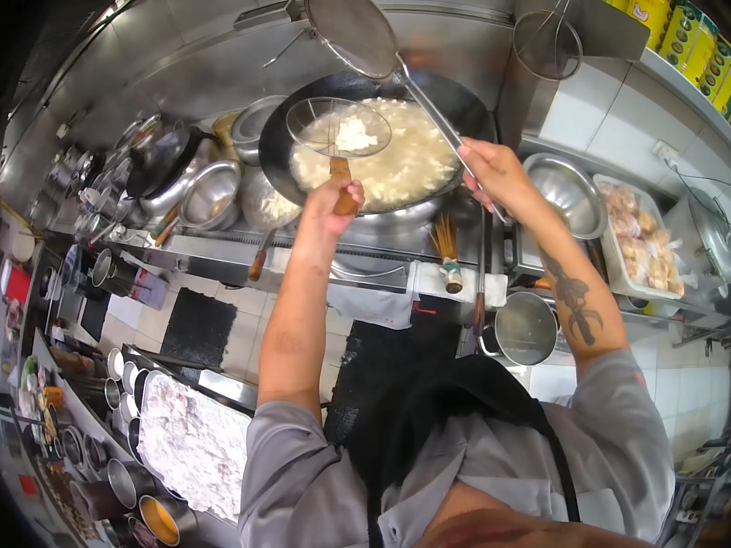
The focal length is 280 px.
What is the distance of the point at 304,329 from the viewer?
0.367 meters

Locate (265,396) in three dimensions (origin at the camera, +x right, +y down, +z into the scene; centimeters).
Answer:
(-13.8, 16.6, 33.9)

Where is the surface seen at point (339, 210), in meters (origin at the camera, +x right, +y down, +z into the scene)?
(-0.038, -0.092, 0.405)

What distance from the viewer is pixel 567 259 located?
277mm

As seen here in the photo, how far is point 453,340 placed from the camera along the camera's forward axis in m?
1.444

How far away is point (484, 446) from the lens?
21.2cm

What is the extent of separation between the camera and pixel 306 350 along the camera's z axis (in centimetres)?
36.3

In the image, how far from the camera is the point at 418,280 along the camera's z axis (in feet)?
2.506

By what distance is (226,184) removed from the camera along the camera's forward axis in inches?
39.48

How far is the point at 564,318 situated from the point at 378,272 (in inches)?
19.68

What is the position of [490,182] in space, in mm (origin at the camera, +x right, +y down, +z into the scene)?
(149, -111, 300)

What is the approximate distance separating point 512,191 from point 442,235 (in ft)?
1.821

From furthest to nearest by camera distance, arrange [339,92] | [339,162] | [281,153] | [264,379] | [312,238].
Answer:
[339,92]
[281,153]
[339,162]
[312,238]
[264,379]

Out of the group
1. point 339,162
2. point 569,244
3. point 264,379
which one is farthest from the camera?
point 339,162

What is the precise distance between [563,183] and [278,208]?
0.955 m

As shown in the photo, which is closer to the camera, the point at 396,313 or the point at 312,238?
the point at 312,238

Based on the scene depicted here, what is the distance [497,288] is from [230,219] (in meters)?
0.941

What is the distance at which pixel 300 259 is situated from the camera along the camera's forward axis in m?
0.383

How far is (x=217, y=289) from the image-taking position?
5.752 ft

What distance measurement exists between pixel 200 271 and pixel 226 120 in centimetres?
94.4

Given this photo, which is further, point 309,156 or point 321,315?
point 309,156

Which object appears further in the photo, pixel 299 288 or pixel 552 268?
pixel 299 288

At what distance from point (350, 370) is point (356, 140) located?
45.54 inches
